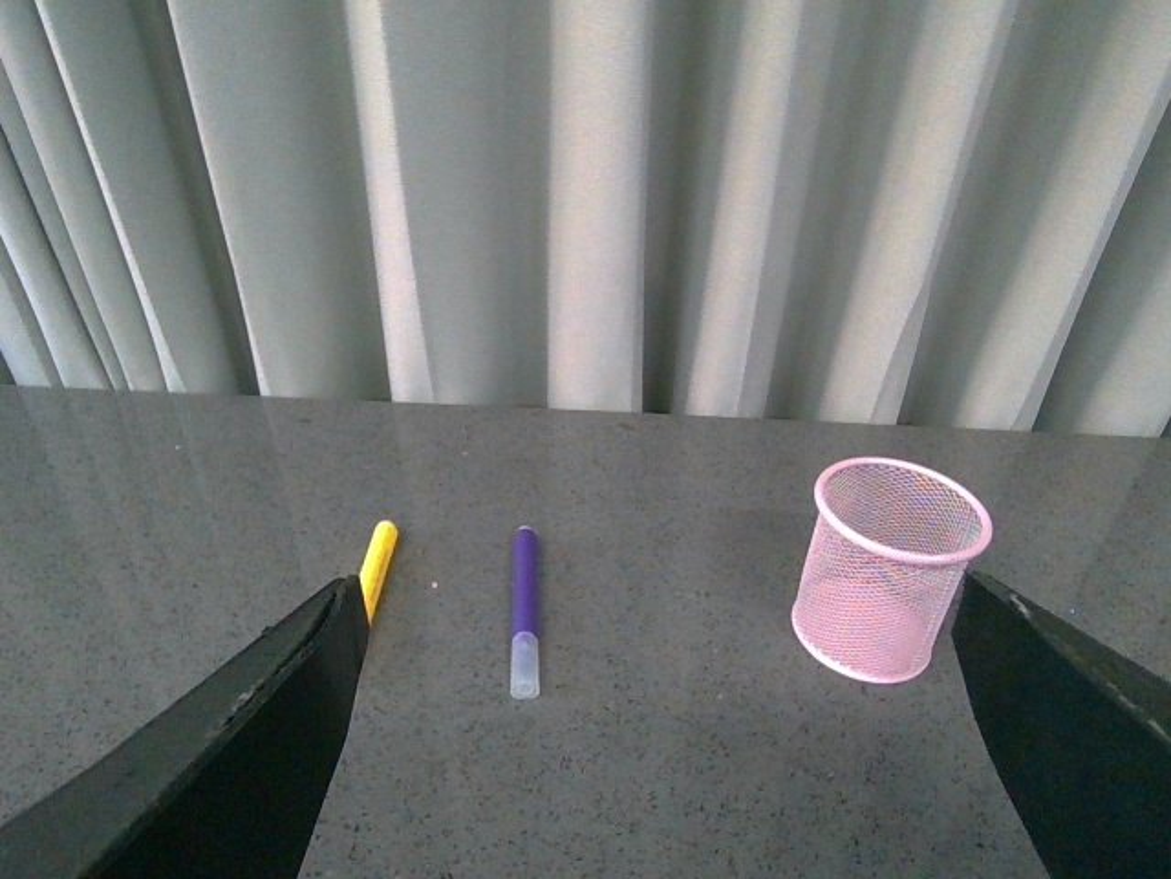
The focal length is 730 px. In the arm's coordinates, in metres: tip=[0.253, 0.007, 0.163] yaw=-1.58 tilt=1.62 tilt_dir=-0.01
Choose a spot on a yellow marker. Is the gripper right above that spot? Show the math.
Yellow marker: at (376, 563)
Spot straight below the gripper: below the picture
Offset right in the picture ≈ -0.135 m
Offset up in the picture ≈ 0.298 m
Picture right, in the arm's axes = (cos(yaw), sin(yaw)) = (cos(-1.58), sin(-1.58)) = (-0.009, -1.000)
Picture up, in the arm's axes = (-sin(yaw), cos(yaw)) = (1.000, -0.009)
Move = offset right × picture right + offset up × picture up = -0.135 × (-0.009, -1.000) + 0.298 × (1.000, -0.009) = (0.299, 0.132) m
Target = tip + move = (0.253, 0.007) + (0.299, 0.132) = (0.552, 0.139) m
Length of the move = √(0.299² + 0.132²) = 0.327 m
Lined up (within 0.02 m)? 0.327 ≥ 0.02, so no
